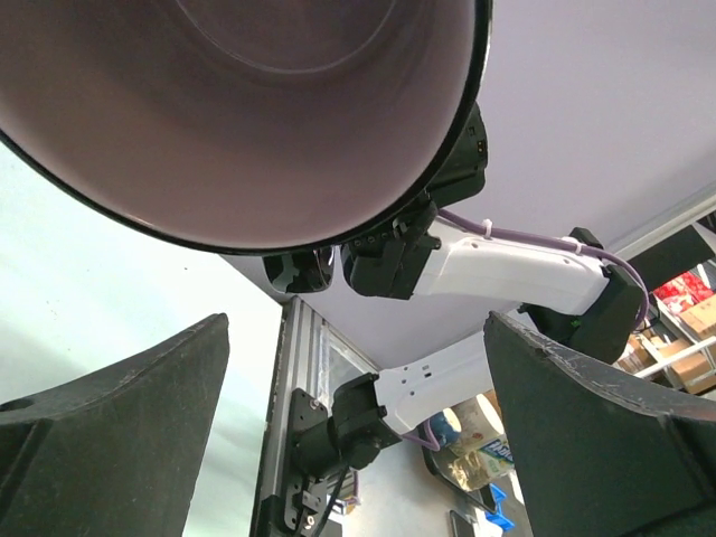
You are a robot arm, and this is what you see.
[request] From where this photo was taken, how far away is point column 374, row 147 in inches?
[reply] 4.3 in
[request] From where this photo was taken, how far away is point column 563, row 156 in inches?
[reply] 26.7 in
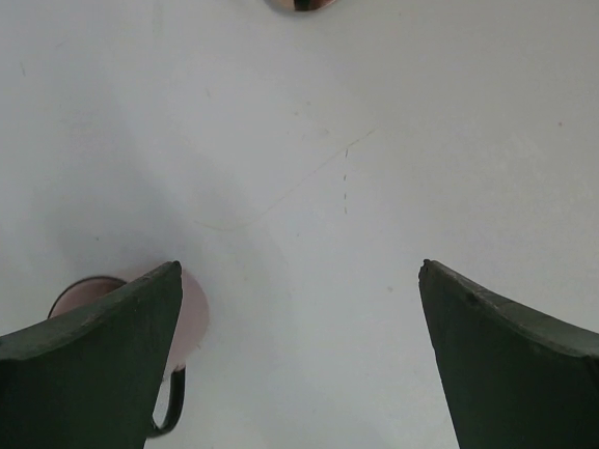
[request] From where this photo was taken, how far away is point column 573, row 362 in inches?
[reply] 2.5 in
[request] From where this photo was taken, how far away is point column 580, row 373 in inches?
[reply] 2.4 in
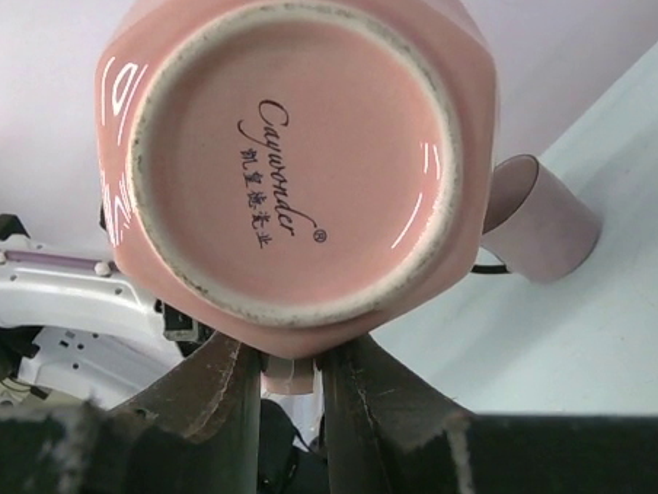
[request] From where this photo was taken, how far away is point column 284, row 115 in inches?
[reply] 3.5 in
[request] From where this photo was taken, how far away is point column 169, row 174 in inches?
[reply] 3.5 in
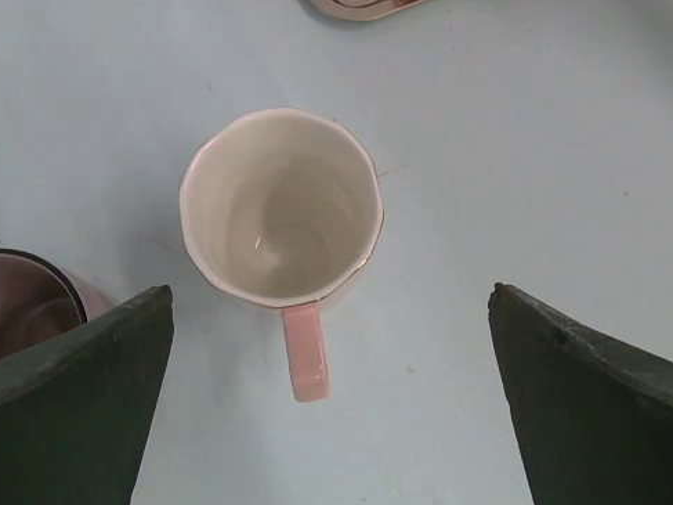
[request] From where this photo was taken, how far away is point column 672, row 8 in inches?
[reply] 15.0 in
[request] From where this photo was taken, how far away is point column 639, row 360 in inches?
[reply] 3.6 in
